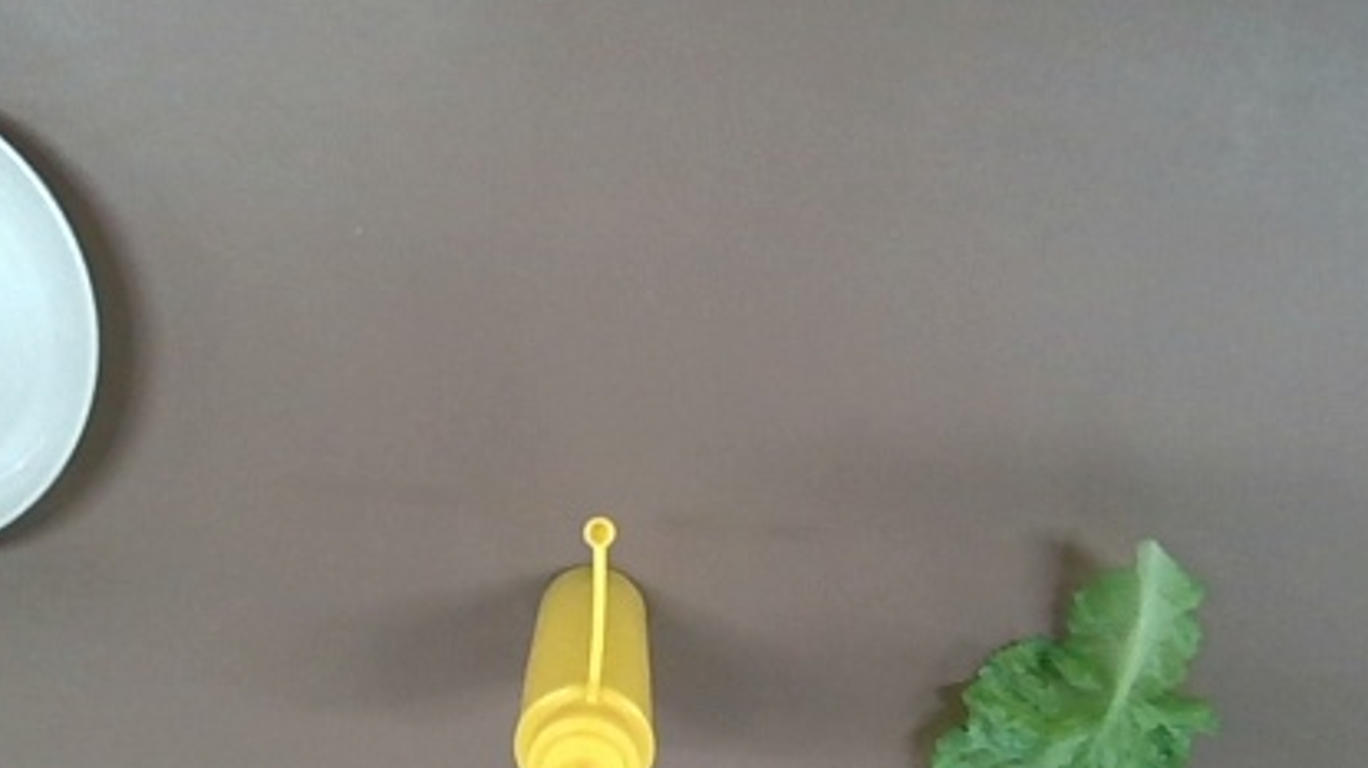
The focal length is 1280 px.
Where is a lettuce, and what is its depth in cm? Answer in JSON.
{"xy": [1072, 736], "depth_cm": 55.9}
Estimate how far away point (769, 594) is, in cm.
56.8
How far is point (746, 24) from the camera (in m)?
0.505
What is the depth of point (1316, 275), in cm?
52.9
